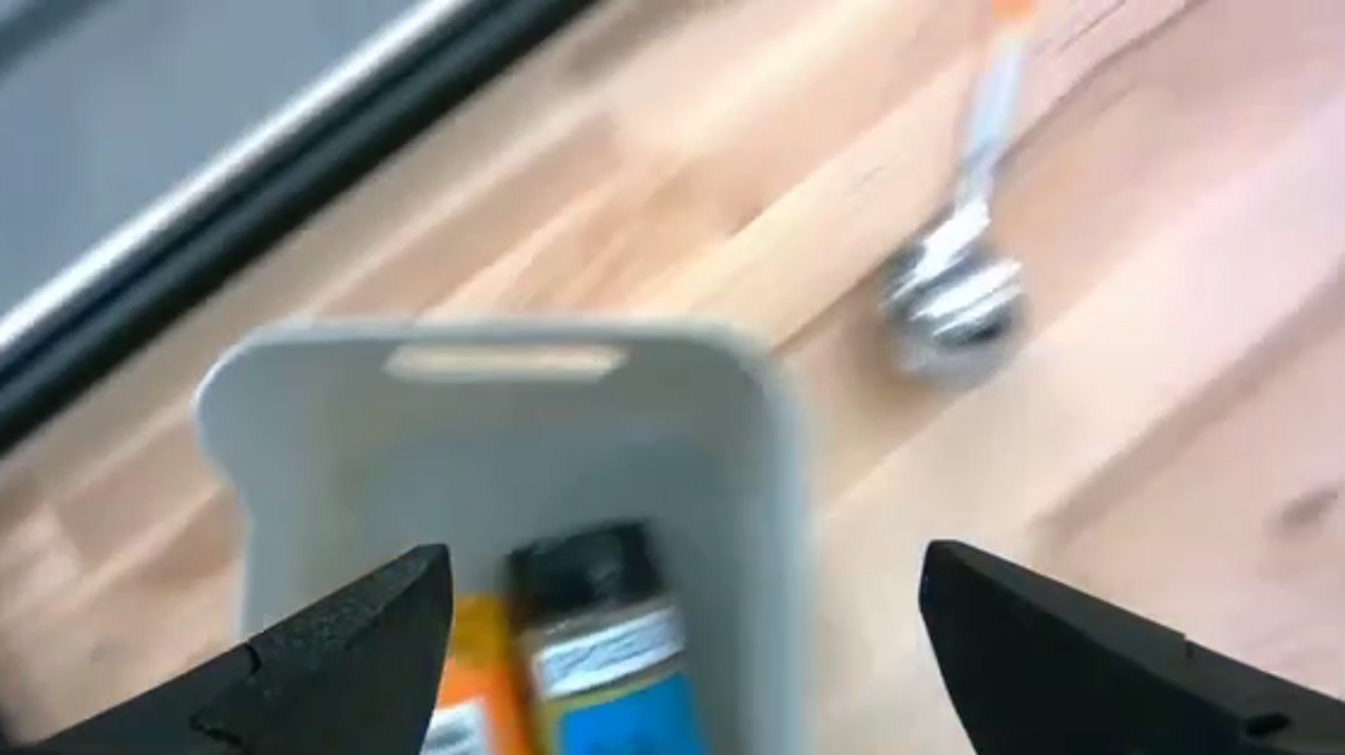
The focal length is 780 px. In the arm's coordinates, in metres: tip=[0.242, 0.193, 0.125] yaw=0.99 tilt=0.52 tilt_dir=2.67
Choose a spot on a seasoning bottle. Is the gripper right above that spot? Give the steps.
Seasoning bottle: at (595, 614)
Going straight down, the gripper lands at: (677, 572)
Offset right in the picture: about -0.021 m
Offset up in the picture: about -0.010 m
Picture right, in the arm's axes = (cos(yaw), sin(yaw)) = (cos(0.99), sin(0.99)) = (0.549, 0.836)
Picture up, in the arm's axes = (-sin(yaw), cos(yaw)) = (-0.836, 0.549)
Move = offset right * picture right + offset up * picture up = -0.021 * (0.549, 0.836) + (-0.010) * (-0.836, 0.549) = (-0.003, -0.023) m
New position = tip + move = (0.242, 0.193) + (-0.003, -0.023) = (0.239, 0.170) m
Length of the move = sqrt((-0.003)^2 + (-0.023)^2) = 0.023 m
Lined up (within 0.02 m)? 0.023 >= 0.02, so no
